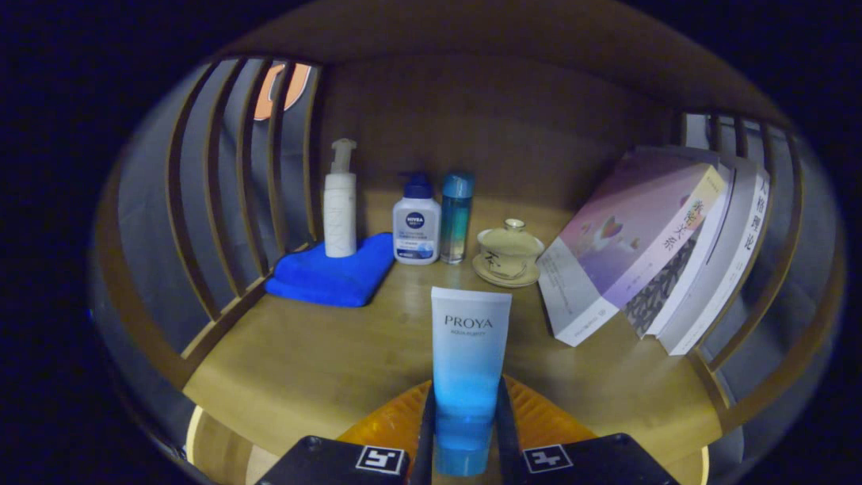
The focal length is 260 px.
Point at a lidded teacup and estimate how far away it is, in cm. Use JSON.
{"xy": [509, 250], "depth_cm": 27.8}
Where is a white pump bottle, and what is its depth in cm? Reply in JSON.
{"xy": [340, 200], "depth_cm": 27.9}
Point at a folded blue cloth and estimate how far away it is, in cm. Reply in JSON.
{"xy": [333, 276], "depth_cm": 25.0}
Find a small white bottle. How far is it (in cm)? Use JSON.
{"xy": [416, 228], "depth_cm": 30.5}
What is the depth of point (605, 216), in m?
0.242
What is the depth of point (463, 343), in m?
0.114
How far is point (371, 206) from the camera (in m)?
0.337
